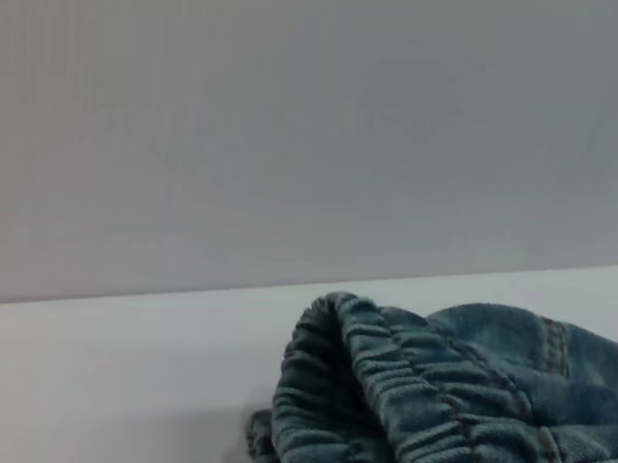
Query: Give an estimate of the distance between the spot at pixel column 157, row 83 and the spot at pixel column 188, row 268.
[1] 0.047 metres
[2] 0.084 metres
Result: [2]
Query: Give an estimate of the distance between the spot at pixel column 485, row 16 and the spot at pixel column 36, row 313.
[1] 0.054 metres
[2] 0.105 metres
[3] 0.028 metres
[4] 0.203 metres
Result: [4]
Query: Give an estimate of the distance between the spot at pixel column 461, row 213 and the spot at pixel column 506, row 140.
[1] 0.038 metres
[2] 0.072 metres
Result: [1]
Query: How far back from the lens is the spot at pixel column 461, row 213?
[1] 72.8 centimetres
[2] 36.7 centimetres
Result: [2]
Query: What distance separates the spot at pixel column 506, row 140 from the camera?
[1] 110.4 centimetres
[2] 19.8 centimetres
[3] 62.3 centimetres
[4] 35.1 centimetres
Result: [4]
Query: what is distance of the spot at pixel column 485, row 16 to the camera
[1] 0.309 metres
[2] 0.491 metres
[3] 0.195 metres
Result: [1]
